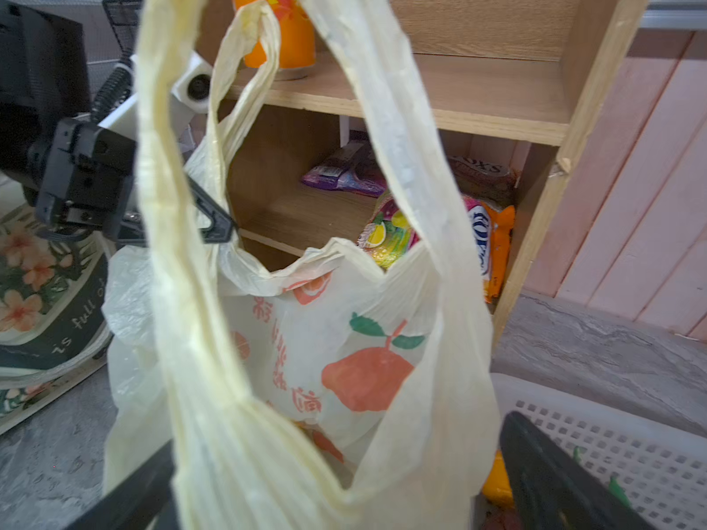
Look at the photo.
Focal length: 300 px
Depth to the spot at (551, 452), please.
7.4 centimeters.
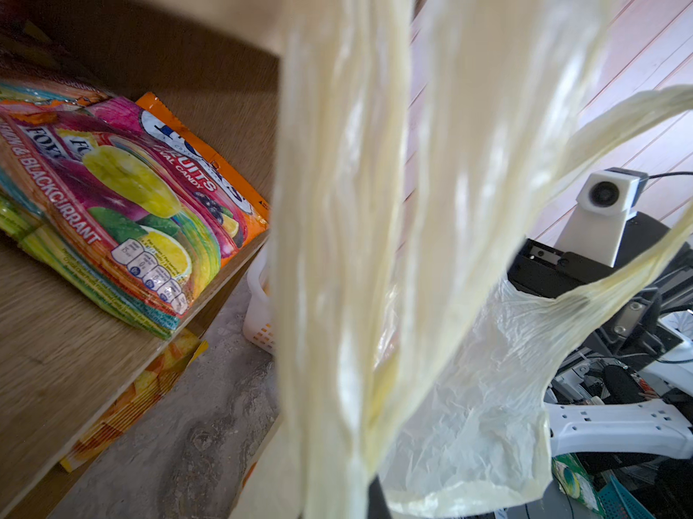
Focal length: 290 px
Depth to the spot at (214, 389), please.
32.3 centimeters.
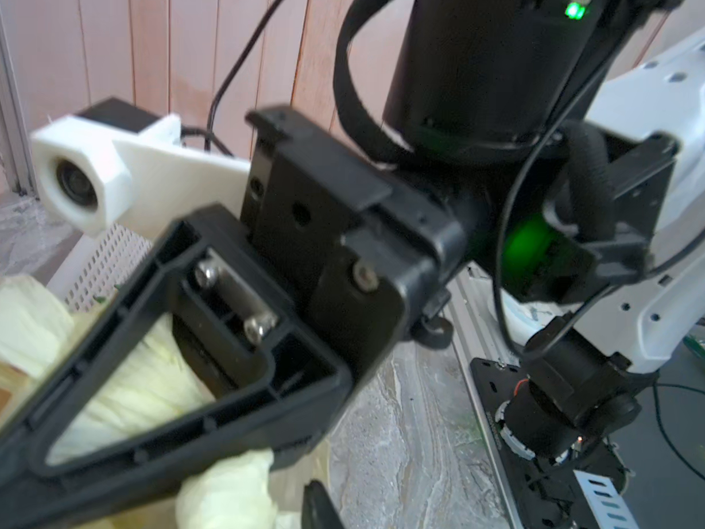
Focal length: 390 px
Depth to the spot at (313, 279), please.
10.1 centimeters.
